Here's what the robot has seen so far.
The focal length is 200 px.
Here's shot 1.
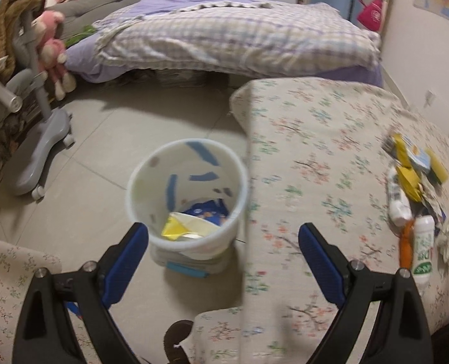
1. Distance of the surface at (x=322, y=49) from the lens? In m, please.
0.388 meters
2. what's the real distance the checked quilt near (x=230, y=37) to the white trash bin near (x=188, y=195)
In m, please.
0.499 meters
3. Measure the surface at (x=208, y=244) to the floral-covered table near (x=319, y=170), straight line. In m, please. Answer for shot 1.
0.187 meters
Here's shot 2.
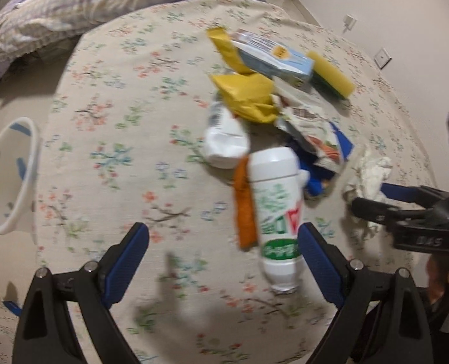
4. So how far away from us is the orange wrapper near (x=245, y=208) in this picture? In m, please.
0.154 meters
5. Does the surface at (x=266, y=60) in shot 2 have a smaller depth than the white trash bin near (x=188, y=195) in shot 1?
Yes
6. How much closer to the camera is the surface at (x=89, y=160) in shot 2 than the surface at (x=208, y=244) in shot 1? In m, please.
0.066 meters
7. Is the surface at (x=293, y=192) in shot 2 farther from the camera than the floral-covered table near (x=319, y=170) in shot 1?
No
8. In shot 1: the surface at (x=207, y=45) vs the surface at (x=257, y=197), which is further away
The surface at (x=207, y=45)
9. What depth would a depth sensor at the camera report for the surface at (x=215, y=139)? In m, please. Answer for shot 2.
0.156 meters
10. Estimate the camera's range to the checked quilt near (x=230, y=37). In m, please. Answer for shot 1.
0.491 meters
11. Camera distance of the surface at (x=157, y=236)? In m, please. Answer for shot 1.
0.314 meters
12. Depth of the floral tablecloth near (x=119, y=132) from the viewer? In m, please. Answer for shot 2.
0.174 meters
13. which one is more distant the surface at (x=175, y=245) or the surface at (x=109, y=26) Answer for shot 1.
The surface at (x=109, y=26)
